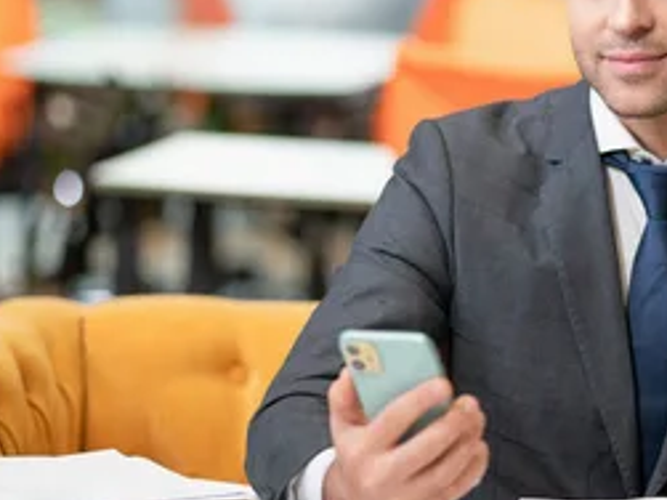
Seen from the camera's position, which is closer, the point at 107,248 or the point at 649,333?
the point at 649,333

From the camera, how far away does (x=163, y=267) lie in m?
9.30

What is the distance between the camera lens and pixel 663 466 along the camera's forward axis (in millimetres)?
2541

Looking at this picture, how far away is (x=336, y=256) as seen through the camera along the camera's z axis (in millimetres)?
9477

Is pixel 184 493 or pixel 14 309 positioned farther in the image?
pixel 14 309

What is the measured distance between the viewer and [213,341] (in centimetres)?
316

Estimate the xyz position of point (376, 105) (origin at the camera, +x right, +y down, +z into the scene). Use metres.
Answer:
(0.14, -0.46, 7.95)

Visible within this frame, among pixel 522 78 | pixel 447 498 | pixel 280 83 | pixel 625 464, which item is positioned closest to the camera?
pixel 447 498

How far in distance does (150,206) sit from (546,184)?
12.0 ft

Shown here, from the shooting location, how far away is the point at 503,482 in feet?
8.67

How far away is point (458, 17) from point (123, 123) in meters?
0.97

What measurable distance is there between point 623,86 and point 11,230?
7958mm

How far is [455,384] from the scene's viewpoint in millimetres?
2668

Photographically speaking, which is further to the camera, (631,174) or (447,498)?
(631,174)

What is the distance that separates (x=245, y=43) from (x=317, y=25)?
29 cm

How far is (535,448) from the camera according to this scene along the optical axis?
2621 mm

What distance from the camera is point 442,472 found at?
2026 millimetres

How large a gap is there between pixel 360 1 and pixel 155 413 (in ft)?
18.2

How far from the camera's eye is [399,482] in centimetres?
204

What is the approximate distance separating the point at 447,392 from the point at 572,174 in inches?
28.9

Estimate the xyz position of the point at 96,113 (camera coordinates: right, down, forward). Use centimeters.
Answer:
(-66, -39, 703)

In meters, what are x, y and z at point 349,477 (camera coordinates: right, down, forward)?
(0.01, 0.19, 2.09)

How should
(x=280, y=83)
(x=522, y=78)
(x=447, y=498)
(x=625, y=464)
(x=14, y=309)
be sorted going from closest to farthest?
(x=447, y=498) → (x=625, y=464) → (x=14, y=309) → (x=522, y=78) → (x=280, y=83)
